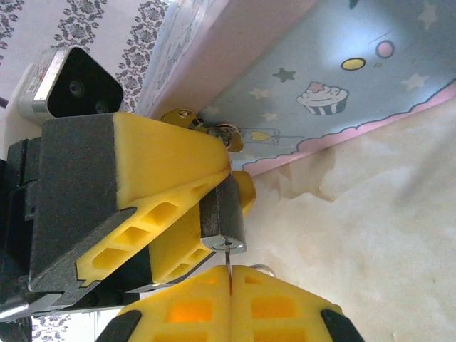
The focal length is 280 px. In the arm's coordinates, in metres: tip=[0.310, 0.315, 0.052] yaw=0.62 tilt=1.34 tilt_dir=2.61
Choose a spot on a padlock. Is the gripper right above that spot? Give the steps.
Padlock: at (222, 214)
Going straight down, the gripper lands at: (230, 279)
Error right in the picture ≈ 0.005 m (as if seen from straight overhead; perspective puts the point's pixel left of the landing spot)
Error up in the picture ≈ 0.021 m
Picture right, in the arm's axes = (cos(yaw), sin(yaw)) = (cos(0.62), sin(0.62)) = (0.814, 0.581)
Picture up, in the arm's axes = (-sin(yaw), cos(yaw)) = (-0.581, 0.814)
Move = error right · picture right + error up · picture up = 0.005 · (0.814, 0.581) + 0.021 · (-0.581, 0.814) = (-0.008, 0.020) m
New position = tip + move = (0.310, 0.315) + (-0.008, 0.020) = (0.302, 0.335) m
Distance to move = √((-0.008)² + 0.020²) = 0.022 m
Lined up (within 0.02 m)? 0.022 ≥ 0.02, so no
